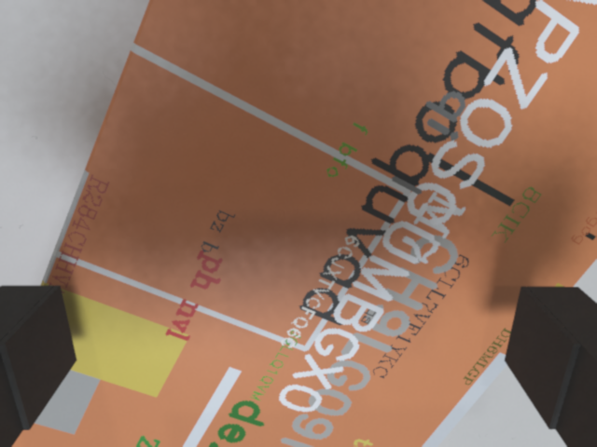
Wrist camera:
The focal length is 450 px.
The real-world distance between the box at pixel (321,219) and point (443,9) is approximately 5.0 cm.
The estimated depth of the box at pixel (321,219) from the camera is 10.3 cm.
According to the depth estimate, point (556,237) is 11.1 cm from the camera.
